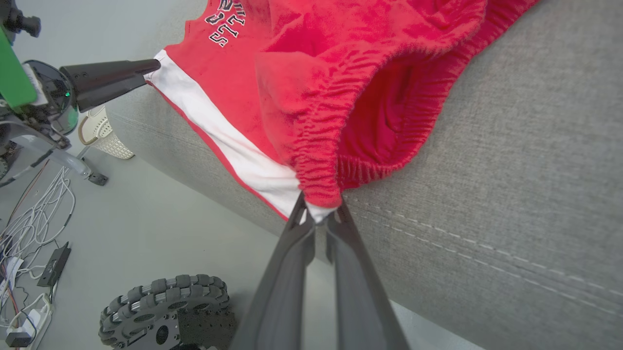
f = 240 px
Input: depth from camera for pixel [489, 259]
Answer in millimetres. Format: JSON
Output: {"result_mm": 105}
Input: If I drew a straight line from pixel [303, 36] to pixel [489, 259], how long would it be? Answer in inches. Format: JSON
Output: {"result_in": 5.8}
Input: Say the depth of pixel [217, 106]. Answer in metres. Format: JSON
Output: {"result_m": 0.183}
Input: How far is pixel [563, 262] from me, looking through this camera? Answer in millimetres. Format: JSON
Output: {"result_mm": 90}
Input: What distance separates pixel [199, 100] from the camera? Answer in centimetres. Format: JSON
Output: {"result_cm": 19.5}
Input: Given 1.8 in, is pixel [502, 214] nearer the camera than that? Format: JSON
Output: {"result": false}
